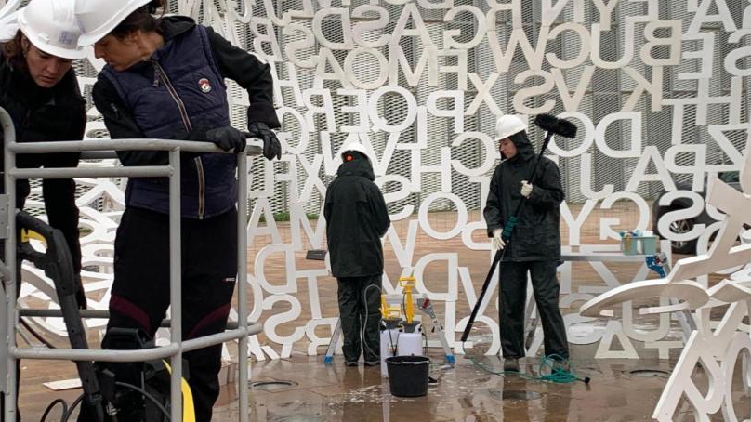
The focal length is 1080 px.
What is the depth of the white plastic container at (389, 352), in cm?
780.1
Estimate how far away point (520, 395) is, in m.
7.438
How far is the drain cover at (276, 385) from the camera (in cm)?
786.9
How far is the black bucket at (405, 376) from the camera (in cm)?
735.5
